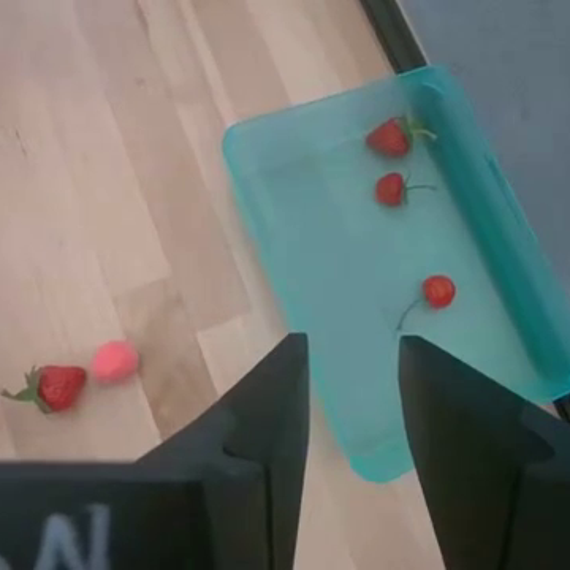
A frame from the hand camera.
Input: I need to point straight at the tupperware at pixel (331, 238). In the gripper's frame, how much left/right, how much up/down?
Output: 1.6 cm to the right, 5.6 cm down
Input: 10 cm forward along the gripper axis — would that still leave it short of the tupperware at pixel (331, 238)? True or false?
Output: true
